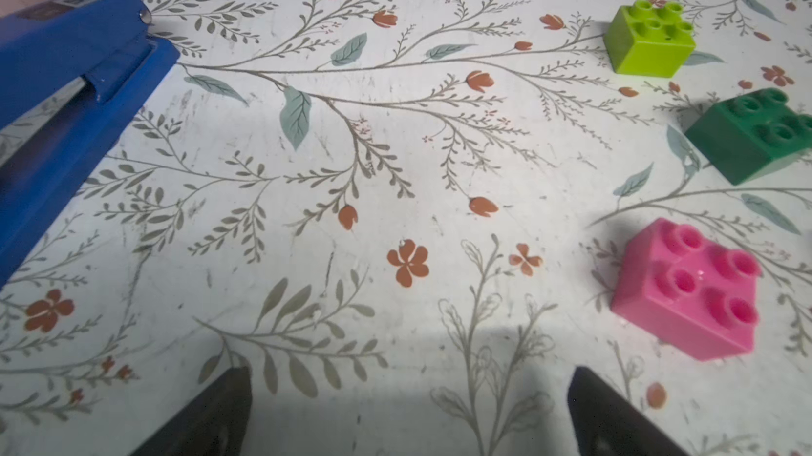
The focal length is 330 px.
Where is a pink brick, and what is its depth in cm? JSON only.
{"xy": [684, 294], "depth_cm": 9.9}
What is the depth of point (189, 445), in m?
0.070
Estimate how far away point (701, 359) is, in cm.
10.9
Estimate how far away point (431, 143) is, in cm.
15.5
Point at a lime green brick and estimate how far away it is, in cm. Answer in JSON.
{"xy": [648, 37], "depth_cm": 17.0}
